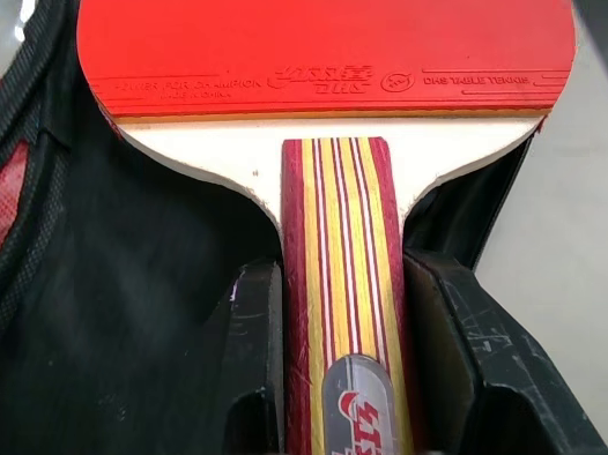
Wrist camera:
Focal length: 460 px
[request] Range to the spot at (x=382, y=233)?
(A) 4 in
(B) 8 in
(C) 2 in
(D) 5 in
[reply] A
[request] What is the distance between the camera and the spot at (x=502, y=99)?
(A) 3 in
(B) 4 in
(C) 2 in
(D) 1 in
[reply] B
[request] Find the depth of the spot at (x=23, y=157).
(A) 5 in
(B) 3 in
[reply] A
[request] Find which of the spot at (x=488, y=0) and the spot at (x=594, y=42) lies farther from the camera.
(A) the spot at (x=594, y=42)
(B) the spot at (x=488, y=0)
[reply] A
